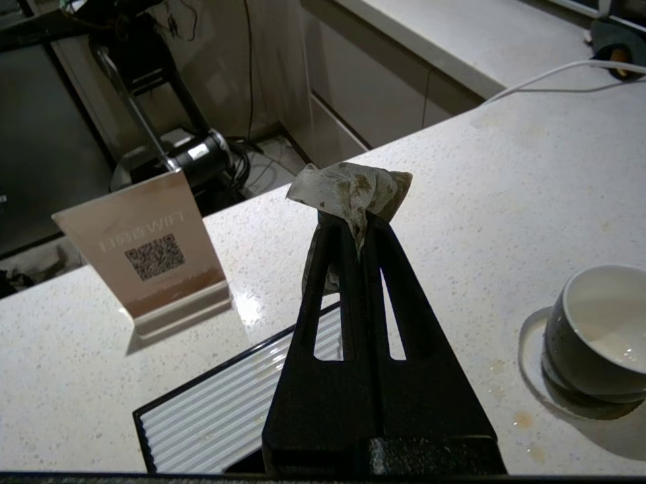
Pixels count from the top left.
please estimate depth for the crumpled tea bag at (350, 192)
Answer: 118 millimeters
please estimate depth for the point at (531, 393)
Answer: 370 millimeters
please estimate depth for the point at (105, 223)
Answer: 347 millimeters
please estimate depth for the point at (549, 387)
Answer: 370 millimeters
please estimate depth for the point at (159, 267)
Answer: 404 millimeters
